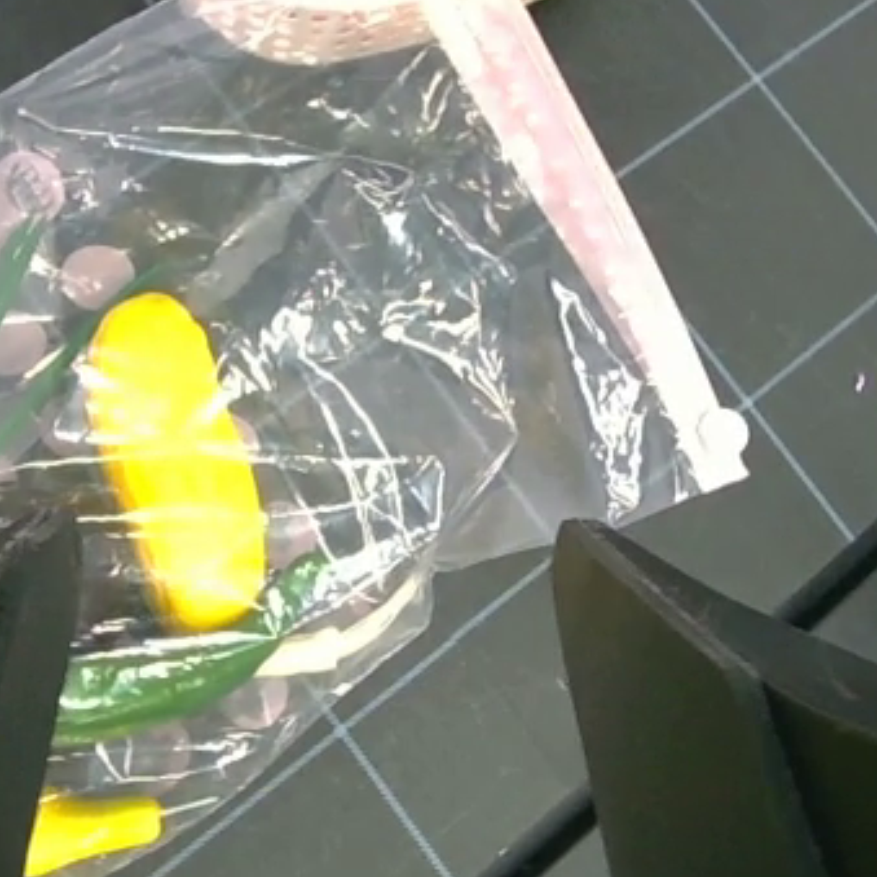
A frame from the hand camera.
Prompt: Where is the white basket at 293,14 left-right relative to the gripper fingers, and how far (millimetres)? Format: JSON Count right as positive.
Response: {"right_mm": -11}

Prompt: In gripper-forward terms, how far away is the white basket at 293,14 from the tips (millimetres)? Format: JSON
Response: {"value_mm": 263}

